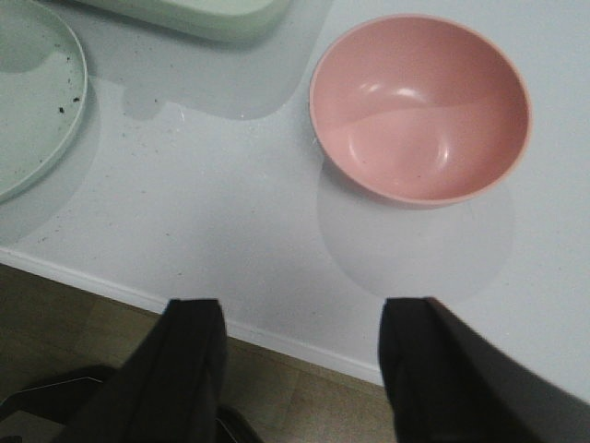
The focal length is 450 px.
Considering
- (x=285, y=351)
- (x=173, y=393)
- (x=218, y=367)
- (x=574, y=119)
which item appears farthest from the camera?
(x=574, y=119)

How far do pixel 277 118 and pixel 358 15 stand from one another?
116 mm

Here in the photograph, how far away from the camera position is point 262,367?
1.028 meters

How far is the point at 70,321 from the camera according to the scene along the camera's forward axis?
102.0 cm

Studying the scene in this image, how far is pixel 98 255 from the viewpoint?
0.302m

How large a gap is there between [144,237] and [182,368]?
0.773ft

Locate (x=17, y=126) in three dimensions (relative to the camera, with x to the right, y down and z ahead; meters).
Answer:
(-0.198, -0.060, 0.330)

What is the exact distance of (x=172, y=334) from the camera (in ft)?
0.310

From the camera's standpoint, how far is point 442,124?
1.067ft

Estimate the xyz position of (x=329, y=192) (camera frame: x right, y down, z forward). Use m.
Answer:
(0.026, -0.013, 0.319)

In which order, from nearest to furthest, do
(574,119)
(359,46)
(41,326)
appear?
(359,46) < (574,119) < (41,326)

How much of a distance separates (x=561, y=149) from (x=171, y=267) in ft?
0.945

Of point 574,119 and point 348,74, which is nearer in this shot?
point 348,74

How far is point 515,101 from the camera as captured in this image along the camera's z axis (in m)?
0.301

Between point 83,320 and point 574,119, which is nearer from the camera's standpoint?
point 574,119

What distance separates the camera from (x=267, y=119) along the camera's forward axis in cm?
33.9

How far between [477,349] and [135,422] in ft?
0.198

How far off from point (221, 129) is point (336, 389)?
835 millimetres

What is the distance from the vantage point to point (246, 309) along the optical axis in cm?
29.0

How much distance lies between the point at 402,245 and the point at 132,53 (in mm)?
251

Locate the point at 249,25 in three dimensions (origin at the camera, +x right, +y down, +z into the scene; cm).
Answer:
(-2.9, -12.7, 31.3)

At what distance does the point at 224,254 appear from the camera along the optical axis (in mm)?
303

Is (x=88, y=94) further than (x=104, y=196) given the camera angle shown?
Yes
